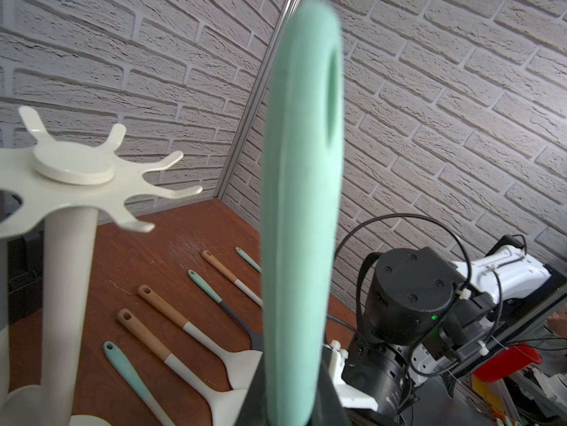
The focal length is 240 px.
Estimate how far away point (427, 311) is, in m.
0.202
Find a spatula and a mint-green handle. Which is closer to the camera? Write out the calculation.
Spatula: pixel (241, 362), depth ≈ 47.5 cm
Mint-green handle: pixel (194, 274), depth ≈ 59.4 cm
Comparison: 47.5 < 59.4
Answer: spatula
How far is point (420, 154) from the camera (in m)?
0.671
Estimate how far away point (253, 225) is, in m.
0.953
